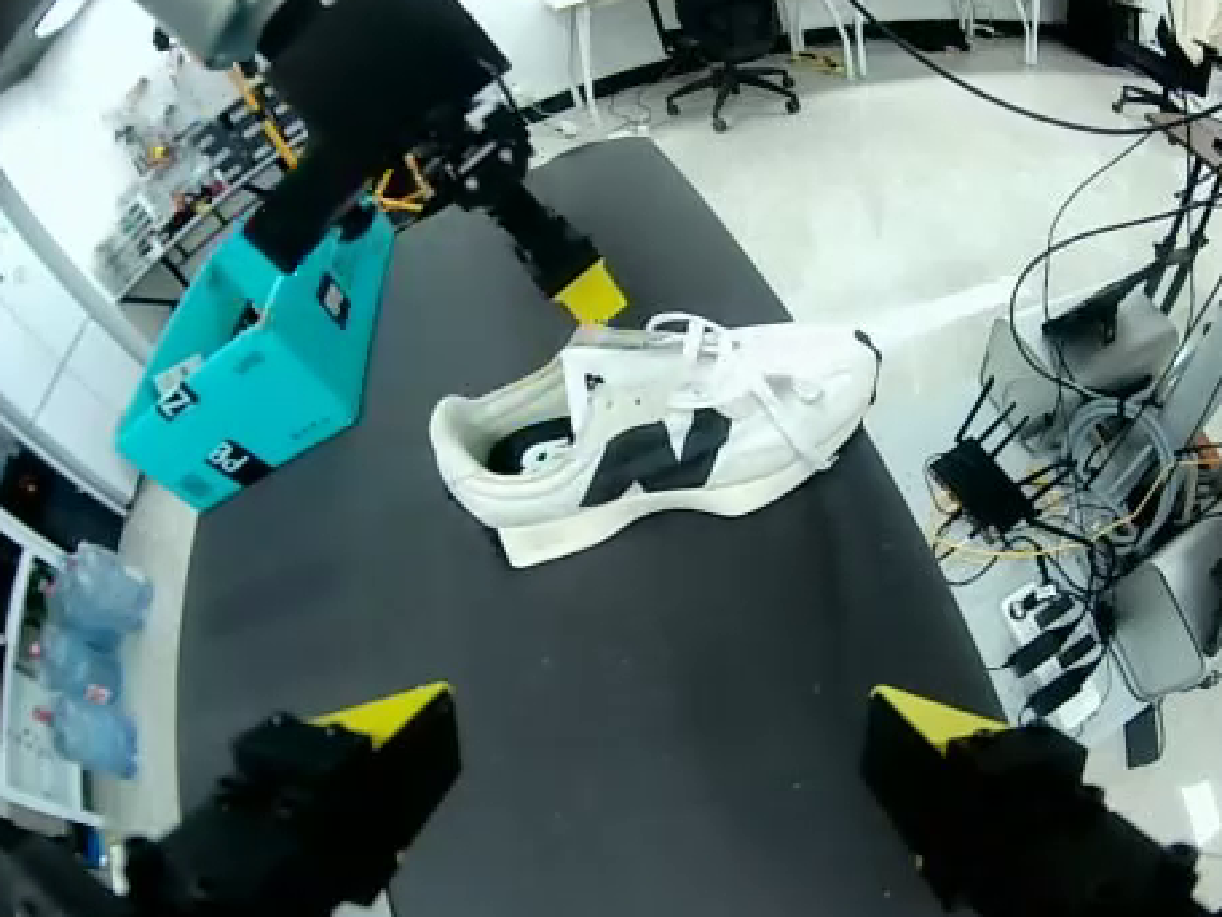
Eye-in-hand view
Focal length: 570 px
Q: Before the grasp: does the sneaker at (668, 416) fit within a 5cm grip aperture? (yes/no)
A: No
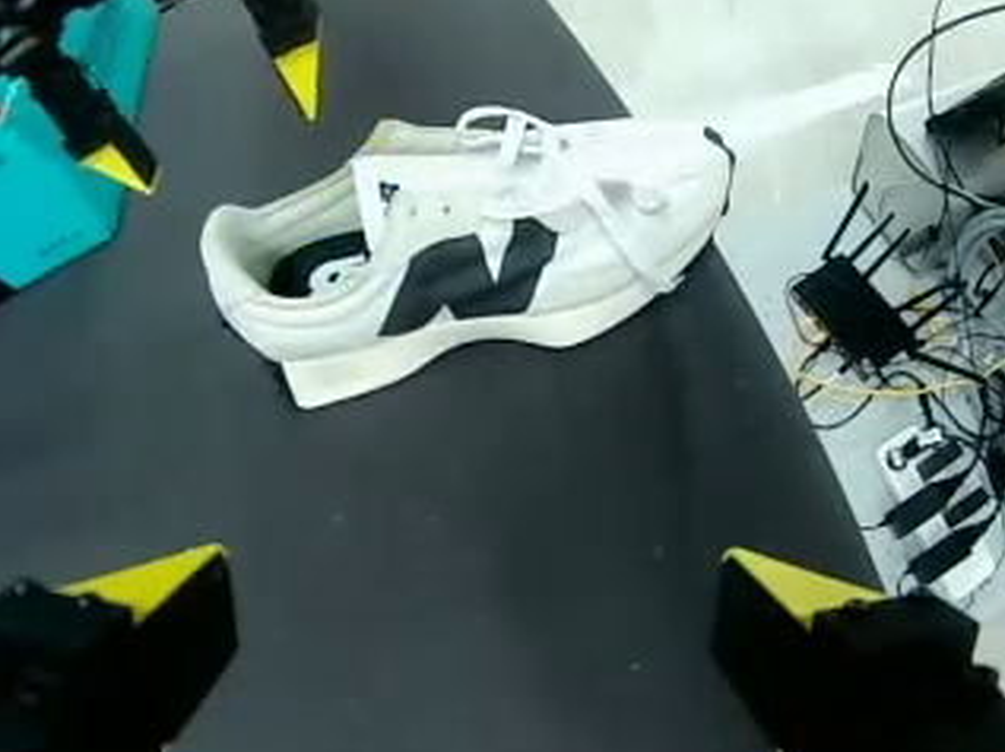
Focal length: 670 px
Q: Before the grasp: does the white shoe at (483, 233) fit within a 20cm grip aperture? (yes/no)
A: Yes
